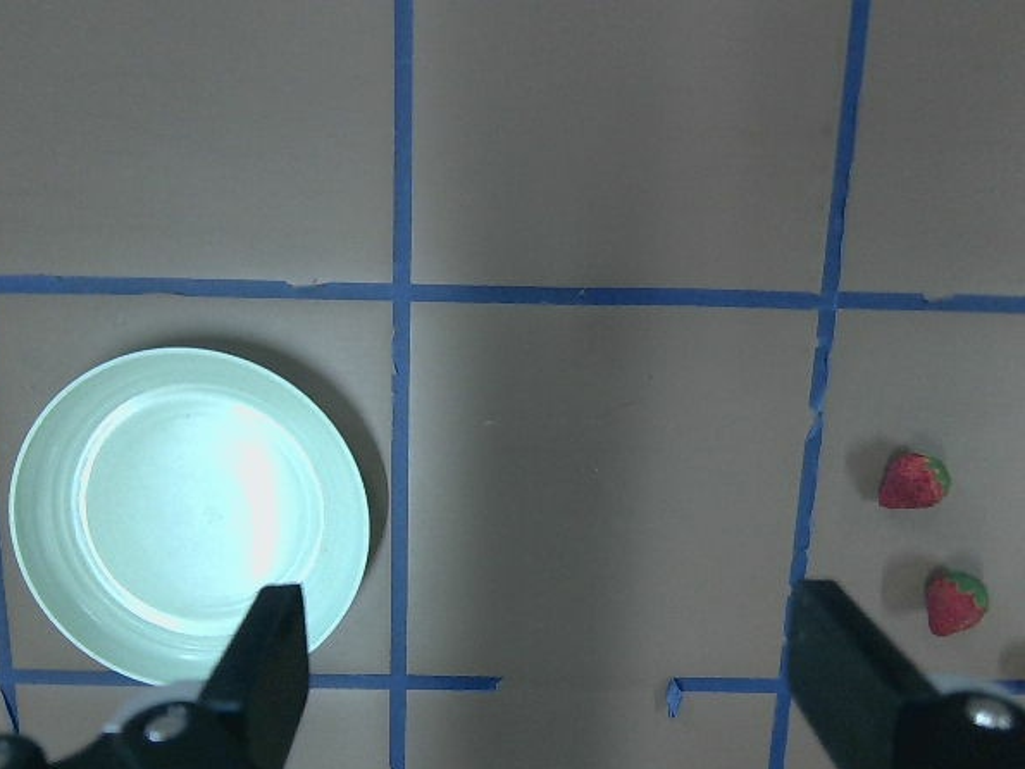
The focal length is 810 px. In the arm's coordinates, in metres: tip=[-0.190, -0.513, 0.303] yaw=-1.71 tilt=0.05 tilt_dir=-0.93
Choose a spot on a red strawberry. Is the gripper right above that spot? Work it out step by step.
Red strawberry: at (915, 478)
Where the gripper would land: (500, 389)
Offset right in the picture ~ 0.228 m
Offset up in the picture ~ -0.050 m
Picture right, in the arm's axes = (cos(yaw), sin(yaw)) = (cos(-1.71), sin(-1.71)) = (-0.139, -0.990)
Picture up, in the arm's axes = (-sin(yaw), cos(yaw)) = (0.990, -0.139)
Move = offset right * picture right + offset up * picture up = 0.228 * (-0.139, -0.990) + (-0.050) * (0.990, -0.139) = (-0.081, -0.219) m
Target = tip + move = (-0.190, -0.513) + (-0.081, -0.219) = (-0.271, -0.732) m
Length of the move = sqrt((-0.081)**2 + (-0.219)**2) = 0.233 m
Lined up (within 0.02 m)? 0.233 >= 0.02, so no
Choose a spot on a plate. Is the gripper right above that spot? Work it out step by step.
Plate: at (181, 483)
Where the gripper would land: (500, 389)
Offset right in the picture ~ -0.181 m
Offset up in the picture ~ -0.050 m
Picture right, in the arm's axes = (cos(yaw), sin(yaw)) = (cos(-1.71), sin(-1.71)) = (-0.139, -0.990)
Picture up, in the arm's axes = (-sin(yaw), cos(yaw)) = (0.990, -0.139)
Move = offset right * picture right + offset up * picture up = -0.181 * (-0.139, -0.990) + (-0.050) * (0.990, -0.139) = (-0.024, 0.186) m
Target = tip + move = (-0.190, -0.513) + (-0.024, 0.186) = (-0.214, -0.327) m
Length of the move = sqrt((-0.024)**2 + 0.186**2) = 0.188 m
Lined up (within 0.02 m)? 0.188 >= 0.02, so no
